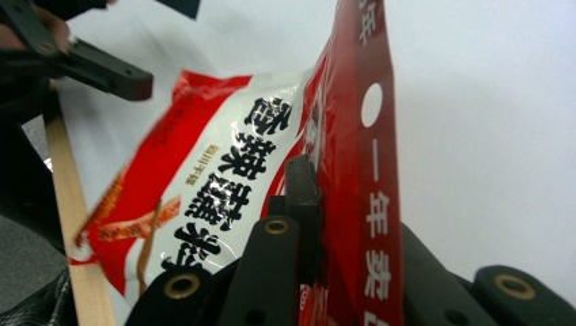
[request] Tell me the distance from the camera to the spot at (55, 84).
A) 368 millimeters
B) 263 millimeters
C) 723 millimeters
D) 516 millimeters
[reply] B)
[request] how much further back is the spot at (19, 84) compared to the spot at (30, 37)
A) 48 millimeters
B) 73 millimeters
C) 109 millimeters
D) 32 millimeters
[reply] B)
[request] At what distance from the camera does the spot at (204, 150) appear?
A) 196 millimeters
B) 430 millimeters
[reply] A)
